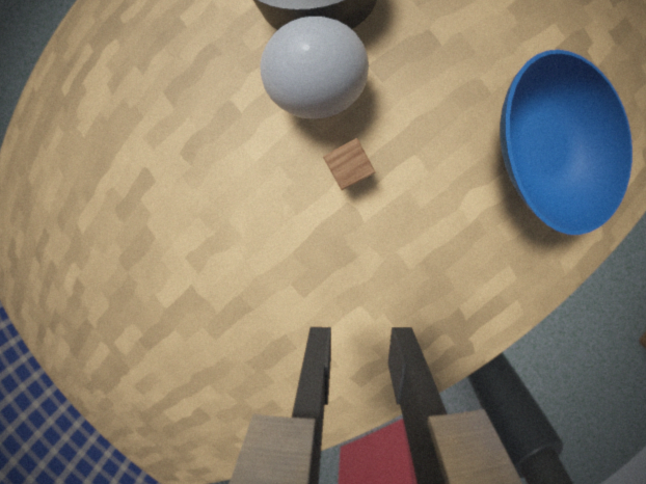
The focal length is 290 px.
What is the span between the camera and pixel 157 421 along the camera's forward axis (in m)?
0.310

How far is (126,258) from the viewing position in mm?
246

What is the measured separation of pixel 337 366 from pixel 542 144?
261mm

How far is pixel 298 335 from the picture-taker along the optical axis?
0.245m

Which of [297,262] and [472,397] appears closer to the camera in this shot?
[297,262]

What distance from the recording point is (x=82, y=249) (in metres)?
0.252

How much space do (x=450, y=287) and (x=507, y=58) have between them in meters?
0.195

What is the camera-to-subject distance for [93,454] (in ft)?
1.044

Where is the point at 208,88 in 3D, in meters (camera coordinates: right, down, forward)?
(-0.092, -0.121, 0.199)

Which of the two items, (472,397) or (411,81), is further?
(472,397)

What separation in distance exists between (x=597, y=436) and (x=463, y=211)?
2.750 meters

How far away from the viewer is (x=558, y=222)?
16.0 centimetres

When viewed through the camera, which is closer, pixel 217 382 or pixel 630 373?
pixel 217 382

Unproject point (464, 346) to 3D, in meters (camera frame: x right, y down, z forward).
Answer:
(0.128, 0.095, 0.233)

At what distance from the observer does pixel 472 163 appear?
0.195 m

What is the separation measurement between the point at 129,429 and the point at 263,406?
28.6cm

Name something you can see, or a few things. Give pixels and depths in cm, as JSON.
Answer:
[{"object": "bowl", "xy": [566, 141], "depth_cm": 17.4}, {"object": "cube", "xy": [349, 164], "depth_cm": 18.1}, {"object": "ball", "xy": [314, 68], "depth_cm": 13.2}]

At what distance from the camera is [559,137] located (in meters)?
0.175
